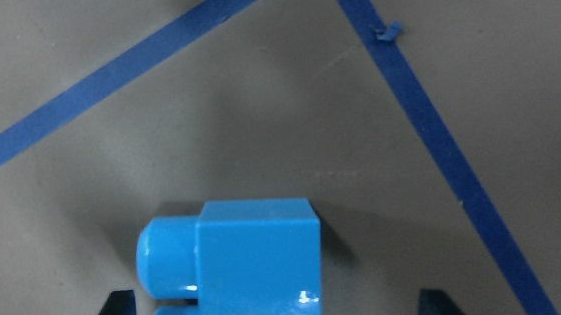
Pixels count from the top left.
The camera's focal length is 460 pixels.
distance camera the brick seen at x=237, y=292
A rough figure will do.
Around 14 centimeters.
Do we move right or left to line up with the brick seen at x=237, y=292?
It's left for the brick seen at x=237, y=292.
